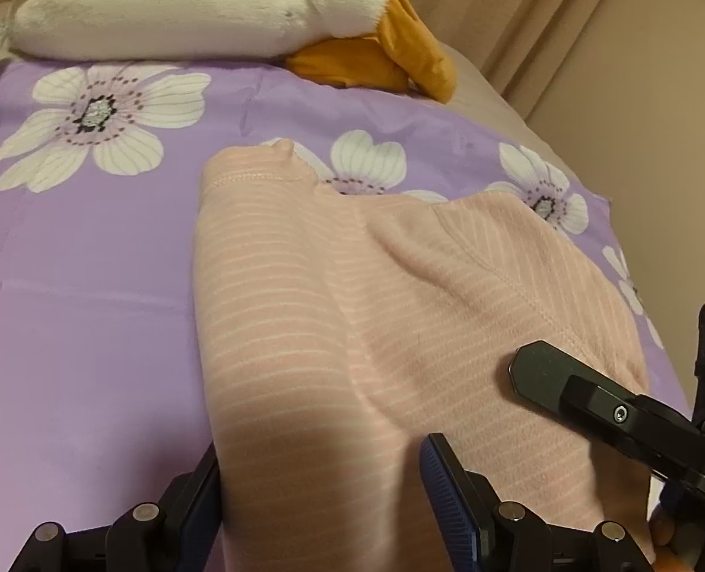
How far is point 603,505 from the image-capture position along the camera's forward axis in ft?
0.30

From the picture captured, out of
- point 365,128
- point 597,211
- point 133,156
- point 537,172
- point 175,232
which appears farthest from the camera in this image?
point 597,211

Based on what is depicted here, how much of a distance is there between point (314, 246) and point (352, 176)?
240 millimetres

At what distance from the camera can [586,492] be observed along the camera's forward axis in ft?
0.31

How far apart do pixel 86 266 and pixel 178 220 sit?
0.08 metres

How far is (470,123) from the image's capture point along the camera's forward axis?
44.1 cm

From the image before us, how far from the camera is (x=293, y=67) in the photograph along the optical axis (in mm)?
380

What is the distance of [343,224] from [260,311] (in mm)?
69

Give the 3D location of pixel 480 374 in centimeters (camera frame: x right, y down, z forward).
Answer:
(4.8, 3.1, 12.6)

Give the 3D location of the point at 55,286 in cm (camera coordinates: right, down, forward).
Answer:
(-18.5, -0.9, 17.5)

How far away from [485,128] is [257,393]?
0.48 metres

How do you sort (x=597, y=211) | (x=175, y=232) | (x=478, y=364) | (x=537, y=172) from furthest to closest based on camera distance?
(x=597, y=211)
(x=537, y=172)
(x=175, y=232)
(x=478, y=364)

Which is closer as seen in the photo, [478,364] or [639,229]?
[478,364]

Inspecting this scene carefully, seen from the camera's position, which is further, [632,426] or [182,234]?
[182,234]

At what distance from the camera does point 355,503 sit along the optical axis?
0.09 metres

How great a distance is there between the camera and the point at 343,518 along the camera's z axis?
0.08 meters

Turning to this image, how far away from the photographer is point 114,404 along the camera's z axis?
0.15 meters

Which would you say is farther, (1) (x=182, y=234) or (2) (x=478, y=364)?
(1) (x=182, y=234)

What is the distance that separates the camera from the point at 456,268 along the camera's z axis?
0.506 ft

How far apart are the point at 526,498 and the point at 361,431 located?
63 millimetres

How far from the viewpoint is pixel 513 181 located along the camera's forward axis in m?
0.46

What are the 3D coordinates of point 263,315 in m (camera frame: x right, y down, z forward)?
(-0.028, 0.009, 0.112)

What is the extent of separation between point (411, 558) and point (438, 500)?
0.02 meters
